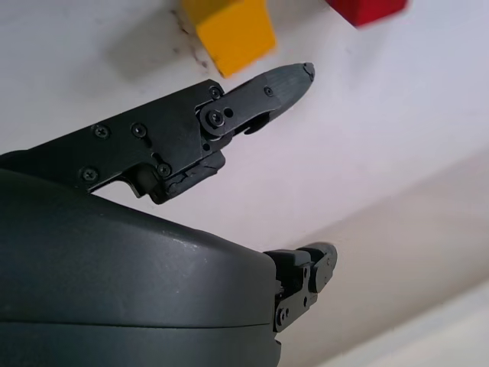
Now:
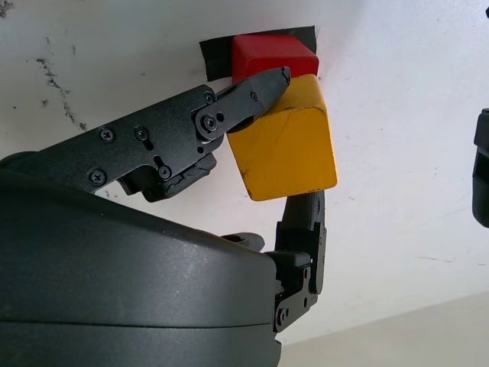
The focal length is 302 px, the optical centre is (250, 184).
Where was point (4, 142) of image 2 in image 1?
[146, 95]
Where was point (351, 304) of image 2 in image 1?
[408, 171]
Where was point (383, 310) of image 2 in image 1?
[435, 170]
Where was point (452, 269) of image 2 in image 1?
out of view
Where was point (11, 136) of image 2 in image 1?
[151, 88]
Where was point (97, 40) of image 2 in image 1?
out of view
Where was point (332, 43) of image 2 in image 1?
out of view
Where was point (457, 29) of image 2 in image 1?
out of view
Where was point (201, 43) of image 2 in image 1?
out of view
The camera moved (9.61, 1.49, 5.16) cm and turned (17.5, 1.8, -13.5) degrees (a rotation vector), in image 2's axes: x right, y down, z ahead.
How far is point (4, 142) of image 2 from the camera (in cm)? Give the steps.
Same point in image 1: (146, 95)
Lens distortion: small
With the camera's turn undone = (146, 95) rotated by (-17.5, -1.8, 13.5) degrees = (153, 167)
Shift in x = 153 - 4 = 149 px
Pixels from centre = 153 - 250 = -97 px
Depth = (focal length * move right - pixels from centre * move ahead) / shift = (302 * 9.61 - (-97) * 5.16) / 149 = (2902.22 - (-500.52)) / 149 = 3402.74 / 149 = 22.8 cm
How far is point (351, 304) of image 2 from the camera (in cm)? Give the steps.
Same point in image 1: (408, 171)
Lens distortion: small
With the camera's turn undone = (408, 171) rotated by (-17.5, -1.8, 13.5) degrees = (392, 302)
Shift in x = 392 - 351 = 41 px
Pixels from centre = 392 - 250 = 142 px
Depth = (focal length * move right - pixels from centre * move ahead) / shift = (302 * 9.61 - 142 * 5.16) / 41 = (2902.22 - 732.72) / 41 = 2169.5 / 41 = 52.9 cm
